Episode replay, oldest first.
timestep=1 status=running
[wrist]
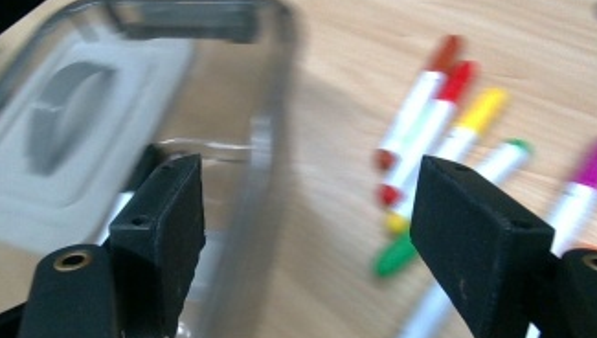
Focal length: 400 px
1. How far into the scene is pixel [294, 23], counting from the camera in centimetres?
Estimated at 20.4 cm.
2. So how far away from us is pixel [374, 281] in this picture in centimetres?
Estimated at 25.7 cm.
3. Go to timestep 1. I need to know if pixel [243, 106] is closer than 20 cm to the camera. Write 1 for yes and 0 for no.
0
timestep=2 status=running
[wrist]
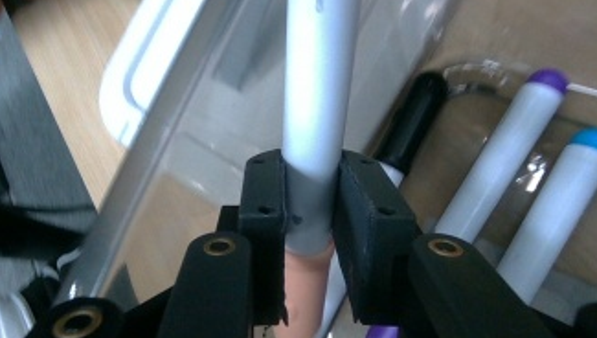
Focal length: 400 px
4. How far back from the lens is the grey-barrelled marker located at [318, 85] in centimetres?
Looks like 8.8 cm.
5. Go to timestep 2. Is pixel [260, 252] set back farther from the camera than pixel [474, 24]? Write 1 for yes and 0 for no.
0
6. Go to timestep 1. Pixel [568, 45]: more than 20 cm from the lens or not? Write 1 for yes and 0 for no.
1
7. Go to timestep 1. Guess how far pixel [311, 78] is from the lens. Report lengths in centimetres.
The camera is 35.0 cm from pixel [311, 78].
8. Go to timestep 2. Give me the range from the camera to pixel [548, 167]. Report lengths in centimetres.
The depth is 17.2 cm.
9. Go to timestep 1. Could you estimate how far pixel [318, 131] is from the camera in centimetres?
Estimated at 32.0 cm.
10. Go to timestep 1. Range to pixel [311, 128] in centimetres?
About 32.3 cm.
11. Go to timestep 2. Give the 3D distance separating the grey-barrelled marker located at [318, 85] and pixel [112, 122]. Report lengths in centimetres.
~19.6 cm
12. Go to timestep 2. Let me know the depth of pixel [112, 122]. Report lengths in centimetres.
The camera is 24.2 cm from pixel [112, 122].
